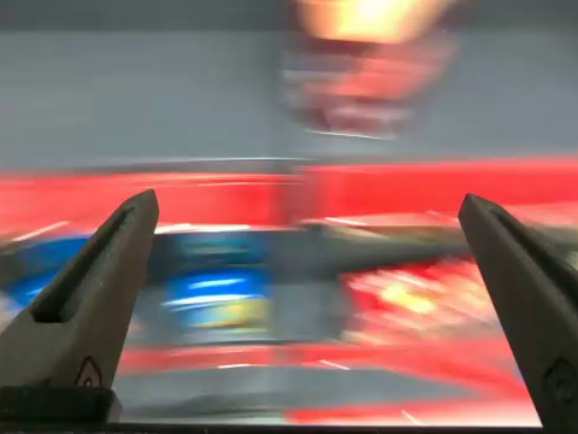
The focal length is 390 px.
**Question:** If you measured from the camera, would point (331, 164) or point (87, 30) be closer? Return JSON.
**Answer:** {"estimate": "point (331, 164)"}

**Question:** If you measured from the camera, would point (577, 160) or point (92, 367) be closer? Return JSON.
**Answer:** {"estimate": "point (92, 367)"}

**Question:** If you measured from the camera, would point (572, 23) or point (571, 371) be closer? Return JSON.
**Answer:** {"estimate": "point (571, 371)"}

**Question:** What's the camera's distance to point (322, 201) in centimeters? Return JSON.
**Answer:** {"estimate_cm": 24.7}

